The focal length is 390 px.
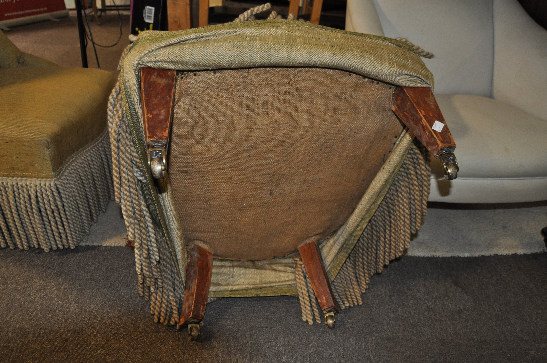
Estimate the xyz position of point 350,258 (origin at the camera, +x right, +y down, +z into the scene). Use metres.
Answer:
(0.21, 0.21, 1.06)

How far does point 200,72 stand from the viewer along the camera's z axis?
576 millimetres

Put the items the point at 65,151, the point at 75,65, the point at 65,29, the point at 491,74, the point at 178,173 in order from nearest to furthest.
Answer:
the point at 178,173, the point at 65,151, the point at 491,74, the point at 75,65, the point at 65,29

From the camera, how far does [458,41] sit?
4.91 ft

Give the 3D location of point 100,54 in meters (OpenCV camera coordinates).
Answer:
(-1.20, -0.89, 2.73)

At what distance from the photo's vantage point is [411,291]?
1.15 m

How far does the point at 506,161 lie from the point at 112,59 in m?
2.45

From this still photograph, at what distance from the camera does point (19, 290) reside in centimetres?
106

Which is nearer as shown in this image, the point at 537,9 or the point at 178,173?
the point at 178,173

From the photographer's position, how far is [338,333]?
1.00m

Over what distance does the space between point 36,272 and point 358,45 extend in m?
1.06

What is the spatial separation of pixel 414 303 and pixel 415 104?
27.5 inches

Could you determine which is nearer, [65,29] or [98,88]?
[98,88]

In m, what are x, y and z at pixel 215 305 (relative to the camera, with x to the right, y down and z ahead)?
(-0.16, 0.34, 1.06)

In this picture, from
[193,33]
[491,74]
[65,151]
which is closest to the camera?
[193,33]

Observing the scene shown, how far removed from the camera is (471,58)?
151cm

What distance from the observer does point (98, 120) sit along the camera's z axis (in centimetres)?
126

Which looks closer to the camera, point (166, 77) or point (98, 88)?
point (166, 77)

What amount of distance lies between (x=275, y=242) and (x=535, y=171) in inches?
31.1

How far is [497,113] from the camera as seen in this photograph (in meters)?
1.29

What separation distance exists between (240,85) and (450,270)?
0.97m

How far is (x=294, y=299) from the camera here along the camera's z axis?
1091 millimetres

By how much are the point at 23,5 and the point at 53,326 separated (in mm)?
3109
